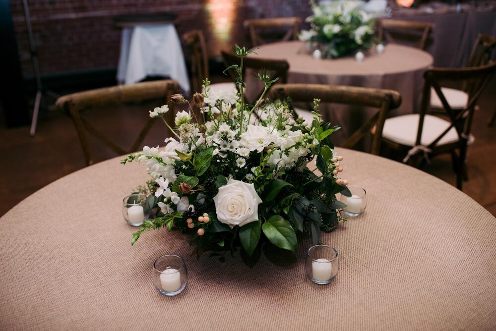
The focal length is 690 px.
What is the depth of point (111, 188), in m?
1.832
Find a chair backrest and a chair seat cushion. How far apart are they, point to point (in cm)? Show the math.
Chair backrest: at (346, 98), depth ≈ 218.1 cm
Chair seat cushion: at (411, 126), depth ≈ 276.0 cm
Offset in the image plane ≈ 34.7 cm
Depth offset = 276.0 - 218.1 = 57.9 cm
Straight-line distance = sqrt(offset in the image plane^2 + depth offset^2) = sqrt(34.7^2 + 57.9^2) = 67.5 cm
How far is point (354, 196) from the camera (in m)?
1.697
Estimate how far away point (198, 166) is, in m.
1.513
